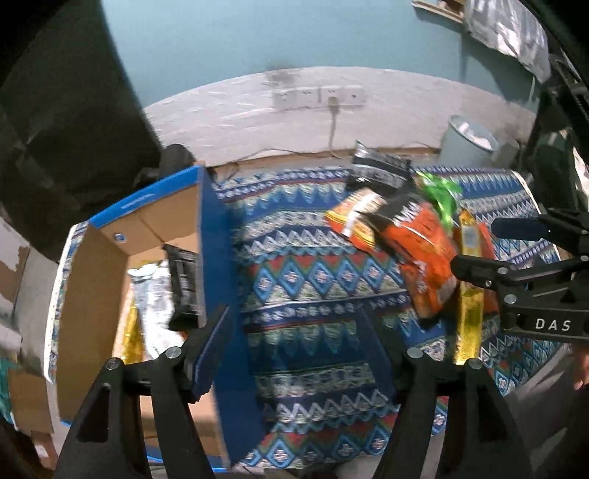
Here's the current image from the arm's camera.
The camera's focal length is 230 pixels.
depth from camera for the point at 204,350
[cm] Around 7.6 cm
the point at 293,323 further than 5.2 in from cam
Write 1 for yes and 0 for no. 1
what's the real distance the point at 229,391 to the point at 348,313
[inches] Around 6.1 in
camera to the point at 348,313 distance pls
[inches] Around 9.8 in
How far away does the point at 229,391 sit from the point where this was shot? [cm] Around 14.7 cm
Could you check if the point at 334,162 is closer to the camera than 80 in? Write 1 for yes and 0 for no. 1
